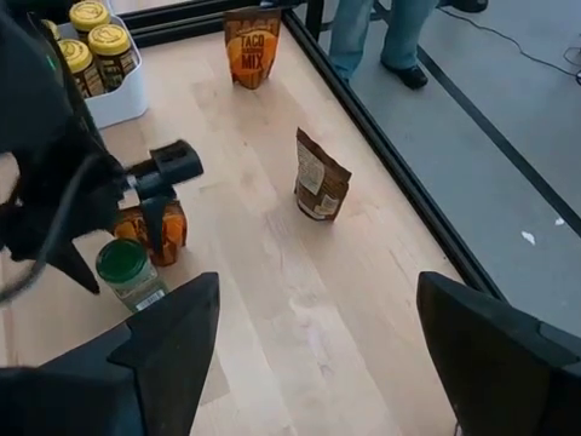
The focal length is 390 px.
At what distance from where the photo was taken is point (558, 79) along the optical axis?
6.709ft

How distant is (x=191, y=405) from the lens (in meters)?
0.084

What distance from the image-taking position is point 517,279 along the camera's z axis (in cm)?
142.2

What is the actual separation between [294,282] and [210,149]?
0.226 metres

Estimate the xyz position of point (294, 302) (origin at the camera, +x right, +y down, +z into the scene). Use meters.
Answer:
(0.004, 0.095, 0.444)

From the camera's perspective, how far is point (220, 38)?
2.214 ft

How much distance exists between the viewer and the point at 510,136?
1798 mm

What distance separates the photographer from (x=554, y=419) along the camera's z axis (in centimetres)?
6.1

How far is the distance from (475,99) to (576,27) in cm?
102.1

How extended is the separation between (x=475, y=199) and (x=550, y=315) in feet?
1.621

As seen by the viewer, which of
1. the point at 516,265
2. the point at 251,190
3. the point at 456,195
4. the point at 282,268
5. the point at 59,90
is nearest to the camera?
the point at 59,90

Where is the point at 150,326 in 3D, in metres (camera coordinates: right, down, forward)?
(-0.026, 0.020, 0.072)

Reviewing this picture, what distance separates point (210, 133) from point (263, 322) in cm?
28.3

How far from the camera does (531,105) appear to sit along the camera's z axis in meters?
1.921

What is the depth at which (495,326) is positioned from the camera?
0.245 feet

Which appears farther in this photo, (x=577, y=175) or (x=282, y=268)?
(x=577, y=175)
